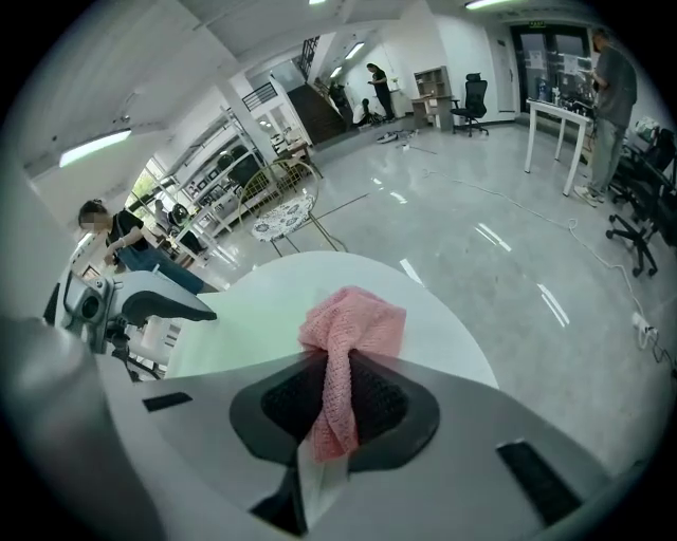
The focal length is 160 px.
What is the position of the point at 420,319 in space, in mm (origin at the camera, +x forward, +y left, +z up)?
(131, -72, -42)

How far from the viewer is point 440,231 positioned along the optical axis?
36.98 inches

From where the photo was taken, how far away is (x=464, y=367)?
95 mm

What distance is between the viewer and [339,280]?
19.0 cm

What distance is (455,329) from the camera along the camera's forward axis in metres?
0.114

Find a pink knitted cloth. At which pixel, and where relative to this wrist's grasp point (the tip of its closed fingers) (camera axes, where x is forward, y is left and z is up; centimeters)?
(353, 322), offset (0.2, -1.7, 1.8)

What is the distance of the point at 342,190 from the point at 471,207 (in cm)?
142.1

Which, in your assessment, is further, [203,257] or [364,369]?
[203,257]

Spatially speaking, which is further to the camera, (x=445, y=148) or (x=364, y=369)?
(x=445, y=148)

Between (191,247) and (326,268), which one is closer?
(326,268)

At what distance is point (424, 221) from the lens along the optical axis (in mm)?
1045

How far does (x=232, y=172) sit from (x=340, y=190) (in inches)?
84.81

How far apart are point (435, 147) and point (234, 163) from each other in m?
3.245

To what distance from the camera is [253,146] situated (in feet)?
7.496

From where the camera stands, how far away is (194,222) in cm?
205.5

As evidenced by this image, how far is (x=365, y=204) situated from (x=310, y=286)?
1.471 meters

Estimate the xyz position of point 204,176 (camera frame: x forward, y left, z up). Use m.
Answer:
(2.209, 2.536, 1.813)

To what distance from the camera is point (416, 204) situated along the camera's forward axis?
1186mm
